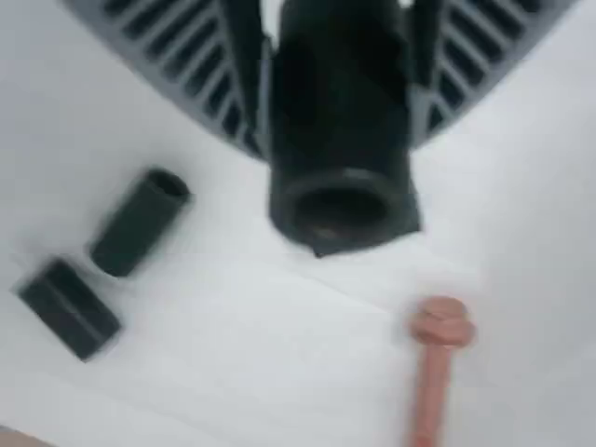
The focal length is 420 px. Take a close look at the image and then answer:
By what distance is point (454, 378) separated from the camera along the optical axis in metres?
0.23

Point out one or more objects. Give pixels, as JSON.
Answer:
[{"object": "loose black sleeve", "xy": [141, 223]}, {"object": "black cylindrical sleeve", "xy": [344, 158]}]

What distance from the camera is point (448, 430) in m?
0.21
